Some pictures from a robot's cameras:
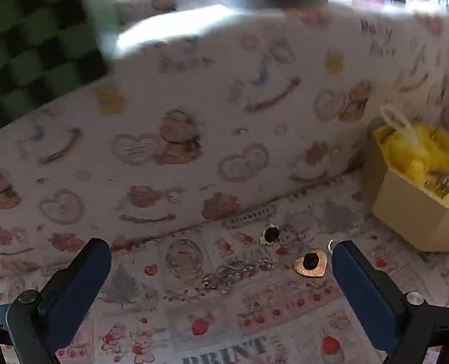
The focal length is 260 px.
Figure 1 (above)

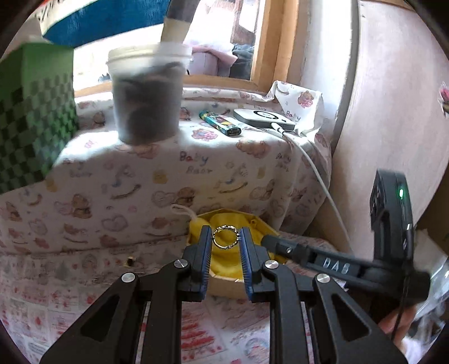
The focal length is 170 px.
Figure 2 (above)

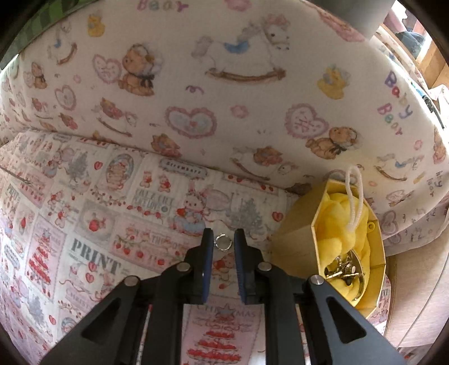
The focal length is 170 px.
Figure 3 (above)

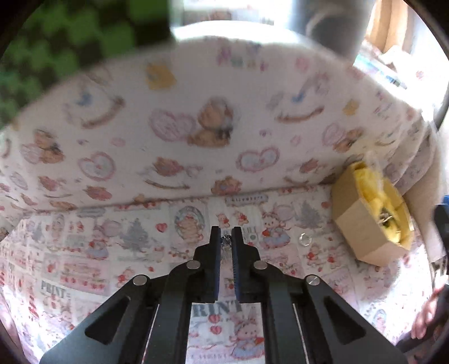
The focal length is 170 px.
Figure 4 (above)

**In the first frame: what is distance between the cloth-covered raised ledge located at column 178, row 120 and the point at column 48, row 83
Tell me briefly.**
7.5 cm or so.

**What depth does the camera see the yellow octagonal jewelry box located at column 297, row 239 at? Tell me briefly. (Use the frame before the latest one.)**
Around 9.4 cm.

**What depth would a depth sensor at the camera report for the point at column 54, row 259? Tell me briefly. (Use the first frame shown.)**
It's 19.0 cm away.

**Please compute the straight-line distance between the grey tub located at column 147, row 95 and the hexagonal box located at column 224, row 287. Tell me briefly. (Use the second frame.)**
Looks like 20.6 cm.

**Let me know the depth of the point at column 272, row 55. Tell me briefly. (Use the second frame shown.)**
Depth: 27.6 cm.

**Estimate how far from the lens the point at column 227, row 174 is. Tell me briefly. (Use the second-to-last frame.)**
Maybe 15.3 cm.

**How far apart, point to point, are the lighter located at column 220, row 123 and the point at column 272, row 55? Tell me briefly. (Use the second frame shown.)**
approx 23.7 cm

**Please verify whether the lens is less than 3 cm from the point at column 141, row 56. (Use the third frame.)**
No.

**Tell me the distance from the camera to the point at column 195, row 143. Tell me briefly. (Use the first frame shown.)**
About 15.6 cm.

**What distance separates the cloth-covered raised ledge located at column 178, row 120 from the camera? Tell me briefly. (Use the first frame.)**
It's roughly 14.3 cm from the lens.

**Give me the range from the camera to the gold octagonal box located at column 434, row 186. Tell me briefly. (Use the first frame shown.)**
It's about 16.2 cm away.

